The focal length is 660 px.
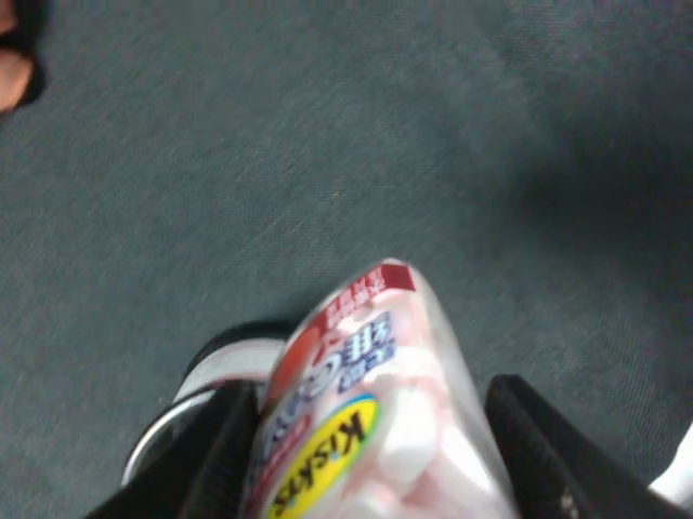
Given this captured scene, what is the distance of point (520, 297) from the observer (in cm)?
32.7

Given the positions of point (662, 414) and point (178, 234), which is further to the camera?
point (662, 414)

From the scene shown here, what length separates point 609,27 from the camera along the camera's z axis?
31.0 cm

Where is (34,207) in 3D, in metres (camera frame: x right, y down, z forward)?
(-0.143, -0.023, 0.304)

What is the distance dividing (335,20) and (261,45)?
3.5 centimetres

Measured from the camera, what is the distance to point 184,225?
31.0cm

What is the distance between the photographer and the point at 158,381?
0.321 m

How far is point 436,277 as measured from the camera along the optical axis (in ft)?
1.059

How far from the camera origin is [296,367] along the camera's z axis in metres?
0.114

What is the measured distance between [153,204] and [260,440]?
0.219 meters

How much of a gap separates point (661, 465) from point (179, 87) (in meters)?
0.308

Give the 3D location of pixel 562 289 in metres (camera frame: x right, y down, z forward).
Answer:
(0.107, 0.016, 0.328)

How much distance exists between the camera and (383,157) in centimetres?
31.2

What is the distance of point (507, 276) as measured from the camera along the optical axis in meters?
0.325

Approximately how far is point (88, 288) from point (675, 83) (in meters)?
0.294

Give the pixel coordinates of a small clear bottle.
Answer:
(374,415)

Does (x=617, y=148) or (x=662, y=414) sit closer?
(x=617, y=148)
